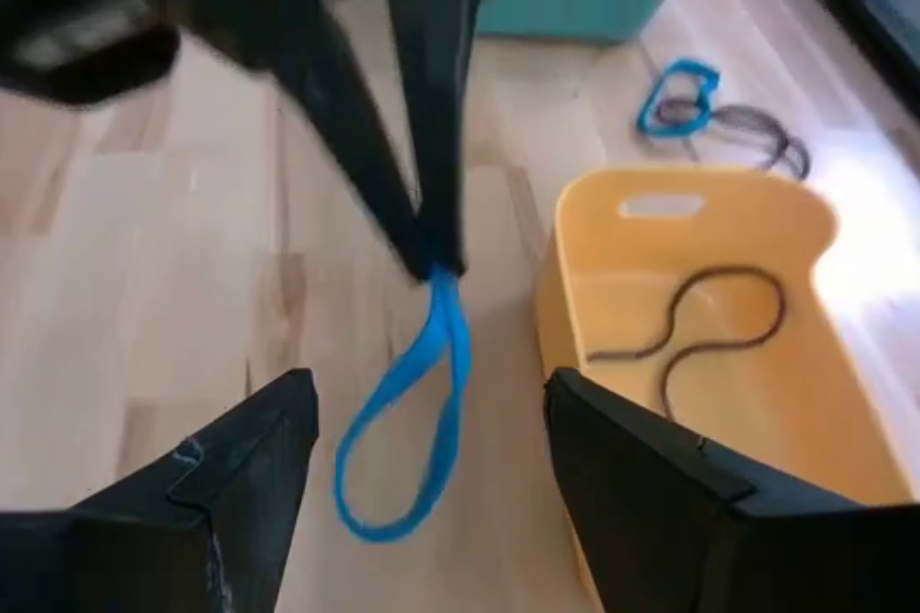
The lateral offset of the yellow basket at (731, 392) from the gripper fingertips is 122 millimeters to the right.
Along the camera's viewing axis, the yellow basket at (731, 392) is 212 millimeters out.
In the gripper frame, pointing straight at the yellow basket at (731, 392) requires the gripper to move down.
